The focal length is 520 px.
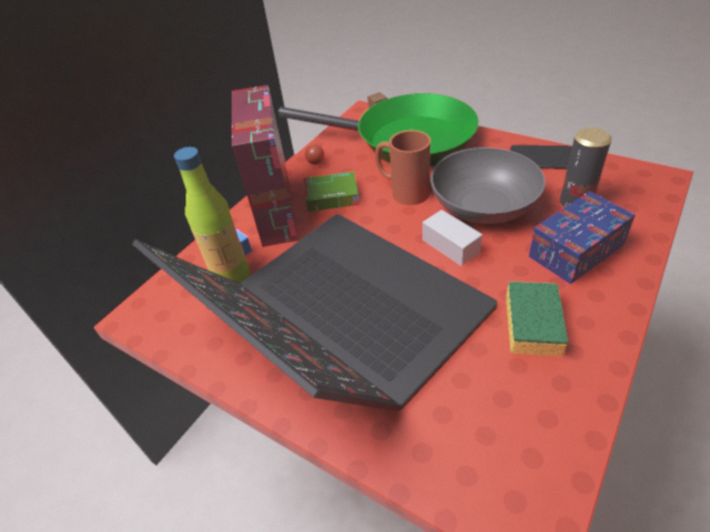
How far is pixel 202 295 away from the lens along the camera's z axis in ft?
1.825

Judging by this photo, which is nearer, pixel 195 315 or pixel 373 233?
pixel 195 315

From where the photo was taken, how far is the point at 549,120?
2.465m

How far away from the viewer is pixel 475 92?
8.936 feet

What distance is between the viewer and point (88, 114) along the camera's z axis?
3.036 feet

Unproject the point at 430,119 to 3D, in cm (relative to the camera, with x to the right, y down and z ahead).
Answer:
(16.5, -31.8, 111.7)

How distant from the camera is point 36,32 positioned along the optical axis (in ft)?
2.659

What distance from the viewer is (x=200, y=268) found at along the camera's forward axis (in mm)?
708

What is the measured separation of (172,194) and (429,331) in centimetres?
72.1

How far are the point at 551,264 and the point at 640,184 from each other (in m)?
0.285

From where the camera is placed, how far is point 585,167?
80.2 centimetres

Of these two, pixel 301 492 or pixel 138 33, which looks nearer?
pixel 138 33

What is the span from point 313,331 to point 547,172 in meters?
0.542

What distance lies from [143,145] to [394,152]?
53.1 centimetres

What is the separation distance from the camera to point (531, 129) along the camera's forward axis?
2425mm

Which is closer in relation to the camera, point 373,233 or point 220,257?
point 220,257

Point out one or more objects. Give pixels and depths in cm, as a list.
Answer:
- box [331,192]: 92.5 cm
- bowl [487,184]: 93.2 cm
- block [452,237]: 79.2 cm

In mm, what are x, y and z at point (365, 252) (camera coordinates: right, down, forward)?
(17, -22, 828)
